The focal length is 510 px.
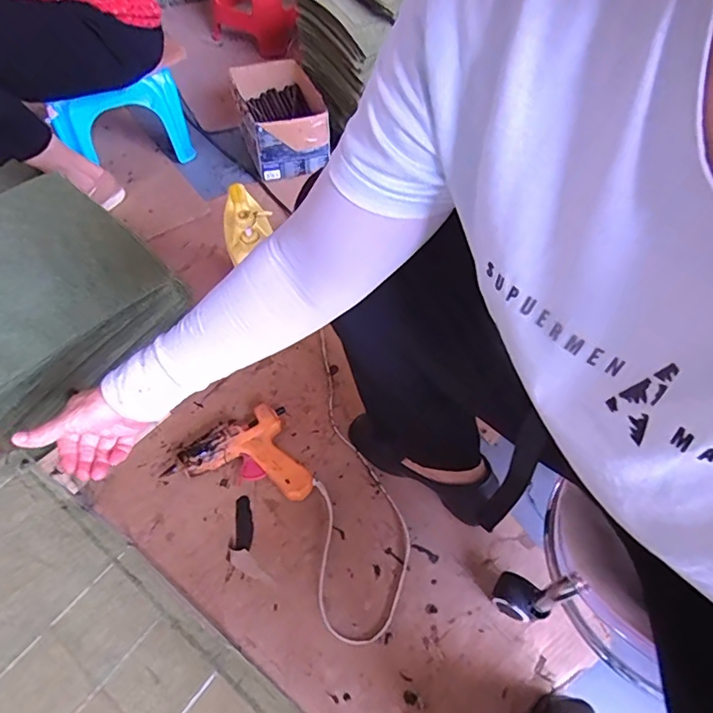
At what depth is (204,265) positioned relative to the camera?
102.4cm

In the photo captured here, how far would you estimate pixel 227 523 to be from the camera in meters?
0.721

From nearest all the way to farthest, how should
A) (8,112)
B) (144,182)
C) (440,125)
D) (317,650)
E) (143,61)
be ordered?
(440,125) < (317,650) < (8,112) < (143,61) < (144,182)

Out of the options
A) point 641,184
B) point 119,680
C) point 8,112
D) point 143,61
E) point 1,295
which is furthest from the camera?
point 143,61

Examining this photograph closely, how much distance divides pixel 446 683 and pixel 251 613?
25.4cm

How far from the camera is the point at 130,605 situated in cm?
40.7

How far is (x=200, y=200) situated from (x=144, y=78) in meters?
0.267

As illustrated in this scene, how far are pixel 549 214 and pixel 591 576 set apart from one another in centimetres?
39.0

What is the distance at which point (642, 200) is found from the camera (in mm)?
216

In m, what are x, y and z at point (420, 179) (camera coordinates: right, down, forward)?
(0.038, -0.106, 0.305)

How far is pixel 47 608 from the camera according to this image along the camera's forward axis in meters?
0.398

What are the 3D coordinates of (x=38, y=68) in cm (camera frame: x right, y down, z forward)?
(-53.9, -48.7, 86.0)

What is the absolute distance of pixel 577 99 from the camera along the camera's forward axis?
222mm

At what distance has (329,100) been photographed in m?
1.149

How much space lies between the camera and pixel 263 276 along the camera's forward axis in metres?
0.416

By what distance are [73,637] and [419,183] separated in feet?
1.348

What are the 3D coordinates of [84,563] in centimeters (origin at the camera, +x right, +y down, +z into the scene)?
(-22.7, 17.3, 42.5)

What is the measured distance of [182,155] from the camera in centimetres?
121.4

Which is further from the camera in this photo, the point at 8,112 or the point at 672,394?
the point at 8,112

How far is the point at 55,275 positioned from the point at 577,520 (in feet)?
2.411

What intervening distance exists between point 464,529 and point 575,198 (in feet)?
1.865

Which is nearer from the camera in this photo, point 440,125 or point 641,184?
point 641,184

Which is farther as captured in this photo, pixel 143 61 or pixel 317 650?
pixel 143 61
